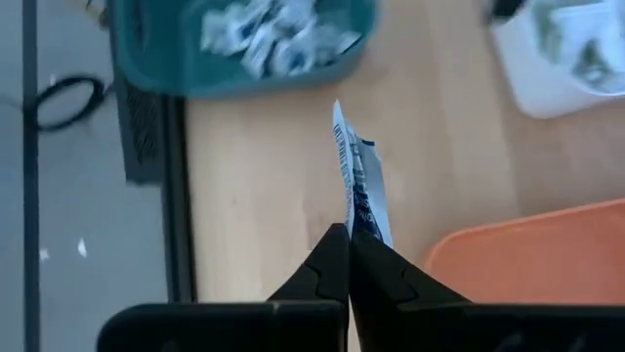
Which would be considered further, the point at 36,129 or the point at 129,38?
the point at 36,129

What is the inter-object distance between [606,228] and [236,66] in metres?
0.353

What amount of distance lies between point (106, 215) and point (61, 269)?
28.7 centimetres

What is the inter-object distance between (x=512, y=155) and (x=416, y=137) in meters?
0.083

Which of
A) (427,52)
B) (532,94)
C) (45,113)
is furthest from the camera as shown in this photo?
(45,113)

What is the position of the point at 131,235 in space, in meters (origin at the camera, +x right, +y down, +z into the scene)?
(-0.701, 0.212, 1.198)

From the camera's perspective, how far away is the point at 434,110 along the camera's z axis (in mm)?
285

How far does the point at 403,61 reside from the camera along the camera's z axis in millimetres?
292

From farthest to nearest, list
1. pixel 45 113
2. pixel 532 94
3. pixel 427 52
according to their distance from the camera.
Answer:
pixel 45 113, pixel 427 52, pixel 532 94

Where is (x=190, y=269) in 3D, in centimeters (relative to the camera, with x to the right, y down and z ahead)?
(-11.9, 8.6, 30.1)

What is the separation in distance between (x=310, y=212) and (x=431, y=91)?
6.14 inches

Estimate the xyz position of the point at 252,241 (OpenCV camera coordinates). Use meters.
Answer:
(-0.059, 0.057, 0.296)

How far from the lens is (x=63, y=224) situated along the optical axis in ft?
4.079

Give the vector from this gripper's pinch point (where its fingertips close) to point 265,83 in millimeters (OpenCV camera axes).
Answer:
(-51, -98, 151)

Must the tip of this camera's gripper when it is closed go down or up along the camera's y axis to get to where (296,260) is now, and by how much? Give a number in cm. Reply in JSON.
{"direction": "down", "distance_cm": 5.5}

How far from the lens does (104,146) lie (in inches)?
48.86

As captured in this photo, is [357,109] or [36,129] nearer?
[357,109]

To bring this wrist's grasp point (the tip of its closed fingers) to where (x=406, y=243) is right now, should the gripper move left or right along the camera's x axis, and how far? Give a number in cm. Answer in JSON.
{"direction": "right", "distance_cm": 7.1}

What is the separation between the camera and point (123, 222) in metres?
1.206

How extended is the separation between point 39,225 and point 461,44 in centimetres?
160.8

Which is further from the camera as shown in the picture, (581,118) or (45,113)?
(45,113)

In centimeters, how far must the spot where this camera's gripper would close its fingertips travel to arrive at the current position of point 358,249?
2.6

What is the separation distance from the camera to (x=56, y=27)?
129.9 centimetres

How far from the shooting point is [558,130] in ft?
0.883

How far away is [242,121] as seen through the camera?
0.305 meters

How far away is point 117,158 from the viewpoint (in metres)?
1.230

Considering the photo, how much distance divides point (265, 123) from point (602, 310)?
288 millimetres
